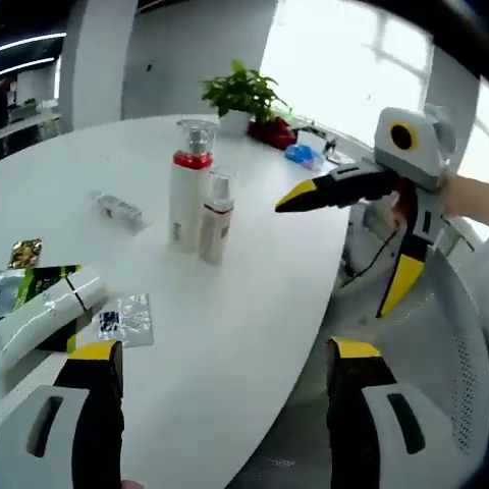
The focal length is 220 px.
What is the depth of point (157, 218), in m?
0.336
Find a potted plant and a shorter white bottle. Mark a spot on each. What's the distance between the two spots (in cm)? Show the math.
Potted plant: at (243, 94), depth ~ 72.6 cm
Shorter white bottle: at (219, 204), depth ~ 22.6 cm
Offset across the image ~ 61.6 cm
Depth offset = 72.6 - 22.6 = 50.0 cm
Straight-line distance = sqrt(offset across the image**2 + depth offset**2) = sqrt(61.6**2 + 50.0**2) = 79.3 cm
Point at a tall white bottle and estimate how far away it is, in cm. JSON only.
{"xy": [192, 160], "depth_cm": 21.1}
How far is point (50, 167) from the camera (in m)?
0.438
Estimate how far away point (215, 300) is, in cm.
24.4
